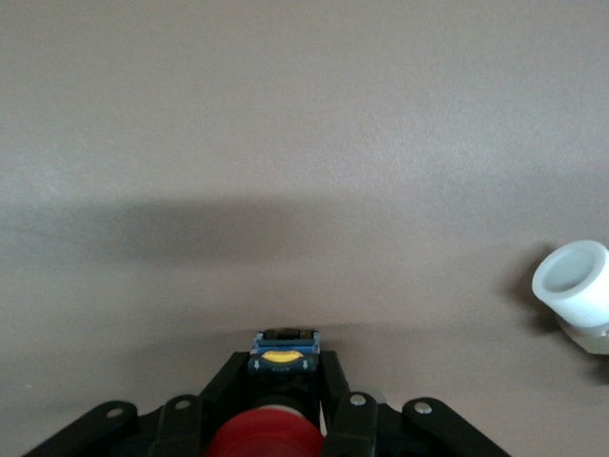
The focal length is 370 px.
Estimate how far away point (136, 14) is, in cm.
16.5
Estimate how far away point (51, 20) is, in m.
0.164
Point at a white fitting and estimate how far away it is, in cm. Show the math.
Pixel: (576, 286)
Endpoints: (569, 243), (569, 337)
Size in pixels = 337 - 243 = 94 px
Actual size: about 4.2 cm
Depth = focal length * actual size / size in pixels = 370 * 4.2 / 94 = 16.5 cm
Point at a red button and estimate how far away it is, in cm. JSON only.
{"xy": [264, 433], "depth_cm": 10.8}
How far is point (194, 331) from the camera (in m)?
0.181
